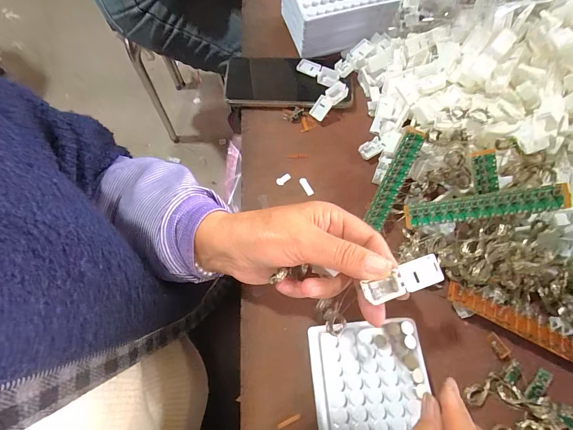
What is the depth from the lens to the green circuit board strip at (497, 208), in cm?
27.2
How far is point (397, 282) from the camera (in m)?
0.204
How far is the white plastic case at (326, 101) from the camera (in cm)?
38.0
